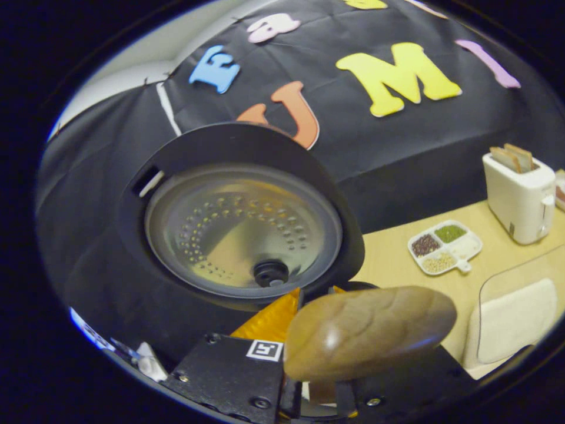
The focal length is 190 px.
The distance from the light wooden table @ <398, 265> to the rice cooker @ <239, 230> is 38.8 centimetres.
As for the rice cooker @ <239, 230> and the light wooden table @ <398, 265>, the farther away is the light wooden table.
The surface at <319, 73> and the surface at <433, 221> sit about 65.7 centimetres from each other.
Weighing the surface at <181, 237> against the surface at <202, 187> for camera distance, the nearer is the surface at <202, 187>.
